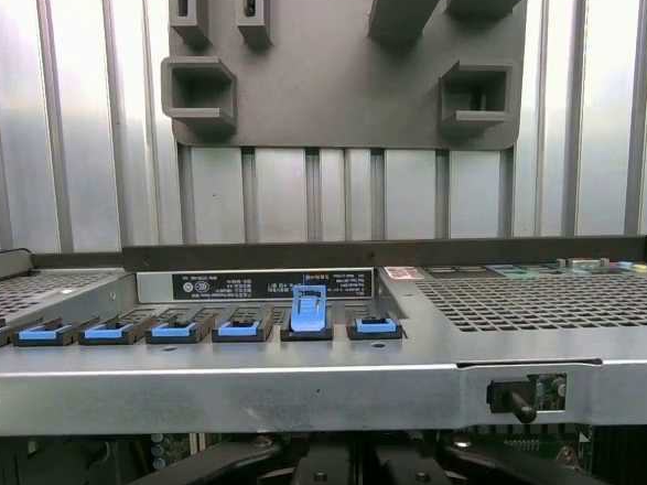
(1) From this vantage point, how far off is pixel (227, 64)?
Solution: About 261 millimetres from the camera.
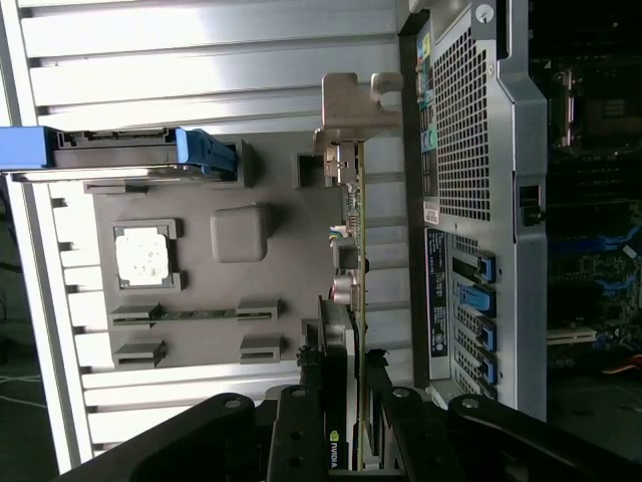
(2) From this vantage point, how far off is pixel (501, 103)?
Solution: About 198 millimetres from the camera.
